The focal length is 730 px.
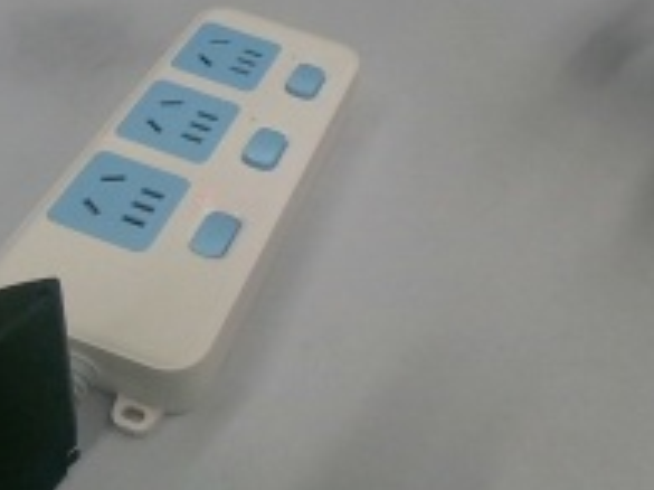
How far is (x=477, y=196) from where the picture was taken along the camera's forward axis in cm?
30.0

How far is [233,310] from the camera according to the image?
21.8cm

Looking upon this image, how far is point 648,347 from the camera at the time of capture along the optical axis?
0.264 metres

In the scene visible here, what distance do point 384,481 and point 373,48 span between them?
0.705 feet

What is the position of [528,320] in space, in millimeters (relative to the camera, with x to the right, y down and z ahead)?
(74, 28, 264)

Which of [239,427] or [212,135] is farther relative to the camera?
[212,135]

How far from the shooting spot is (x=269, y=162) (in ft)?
0.830

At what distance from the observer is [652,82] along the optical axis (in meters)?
0.369

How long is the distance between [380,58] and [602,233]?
133 mm

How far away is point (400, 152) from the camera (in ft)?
1.019

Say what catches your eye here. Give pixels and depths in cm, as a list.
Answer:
- strip [179,189]: 24.1 cm

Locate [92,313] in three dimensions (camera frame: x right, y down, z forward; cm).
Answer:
(-6.6, 2.0, 20.9)

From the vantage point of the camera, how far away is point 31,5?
1.114 ft

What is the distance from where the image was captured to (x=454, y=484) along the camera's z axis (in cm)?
22.2

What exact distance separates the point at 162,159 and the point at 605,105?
8.66 inches

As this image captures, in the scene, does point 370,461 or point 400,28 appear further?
point 400,28

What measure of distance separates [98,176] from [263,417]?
0.311 ft

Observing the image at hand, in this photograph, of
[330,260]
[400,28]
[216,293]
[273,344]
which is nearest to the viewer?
[216,293]
